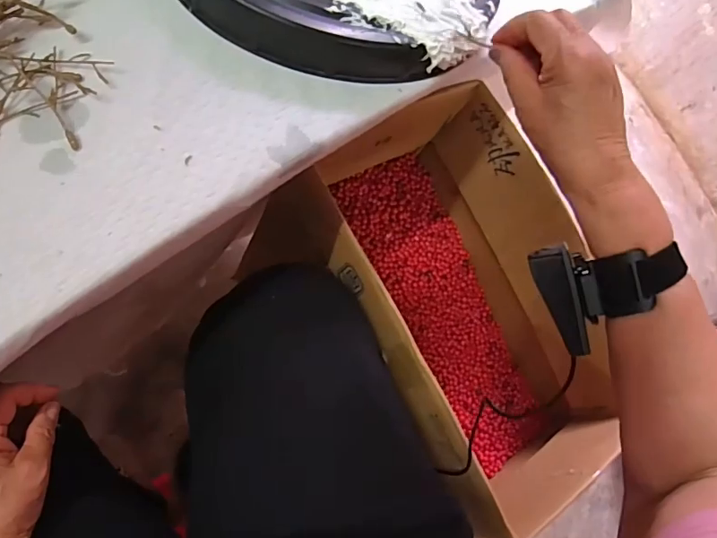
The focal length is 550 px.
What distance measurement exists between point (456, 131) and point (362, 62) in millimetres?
335

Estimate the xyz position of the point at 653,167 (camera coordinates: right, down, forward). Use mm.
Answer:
(998, -350, 1641)

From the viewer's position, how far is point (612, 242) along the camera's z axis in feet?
0.961

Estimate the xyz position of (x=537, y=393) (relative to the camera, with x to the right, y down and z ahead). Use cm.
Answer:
(25.0, 16.4, 71.7)

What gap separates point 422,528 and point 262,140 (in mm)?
323

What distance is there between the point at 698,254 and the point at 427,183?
4.299ft

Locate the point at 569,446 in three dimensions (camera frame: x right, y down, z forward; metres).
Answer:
(0.256, 0.203, 0.596)

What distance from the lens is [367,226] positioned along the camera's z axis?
27.06 inches

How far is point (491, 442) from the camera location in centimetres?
71.6

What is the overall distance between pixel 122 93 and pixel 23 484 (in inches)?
10.68

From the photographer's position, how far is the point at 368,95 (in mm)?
384

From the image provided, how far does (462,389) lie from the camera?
29.11 inches

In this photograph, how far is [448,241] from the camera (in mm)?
760

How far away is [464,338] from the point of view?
2.503ft

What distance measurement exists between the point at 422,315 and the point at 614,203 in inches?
18.13

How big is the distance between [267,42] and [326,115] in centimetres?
6.9

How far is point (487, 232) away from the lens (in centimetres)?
69.5

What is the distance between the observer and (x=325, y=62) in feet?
1.201
